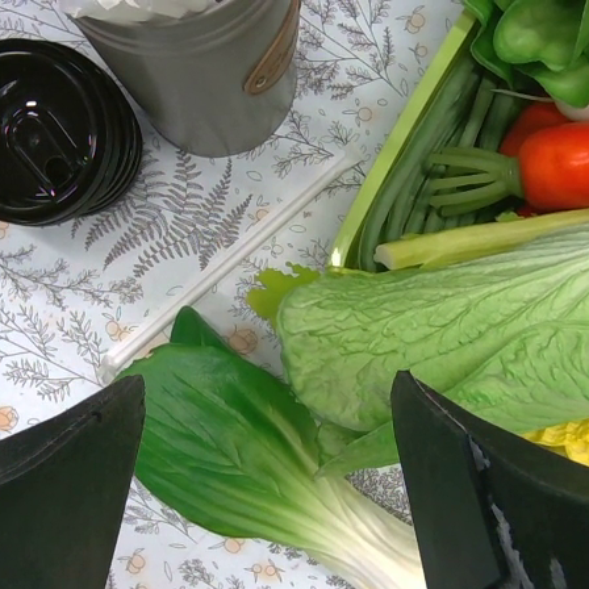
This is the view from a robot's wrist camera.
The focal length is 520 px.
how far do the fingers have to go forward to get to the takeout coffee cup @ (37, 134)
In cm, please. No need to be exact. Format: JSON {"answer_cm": 16}
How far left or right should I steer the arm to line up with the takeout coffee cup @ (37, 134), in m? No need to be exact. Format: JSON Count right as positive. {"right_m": -0.12}
